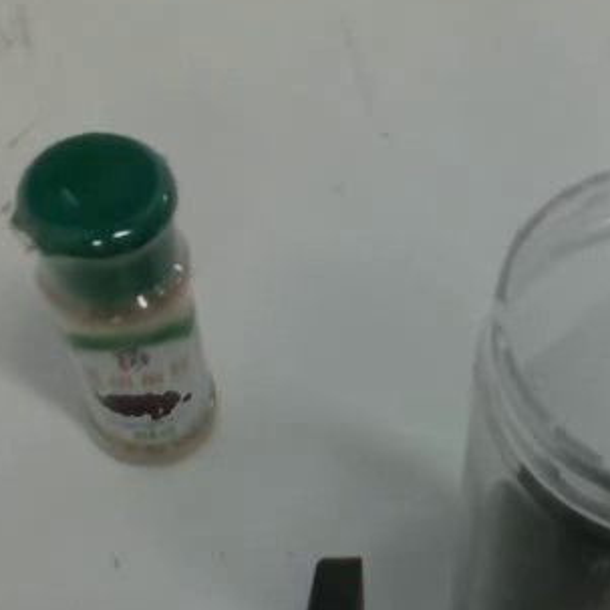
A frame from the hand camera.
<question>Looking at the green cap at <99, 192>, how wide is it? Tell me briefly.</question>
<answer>Maybe 3.6 centimetres.</answer>
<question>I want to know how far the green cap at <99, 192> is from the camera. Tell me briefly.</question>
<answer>Estimated at 28.8 centimetres.</answer>
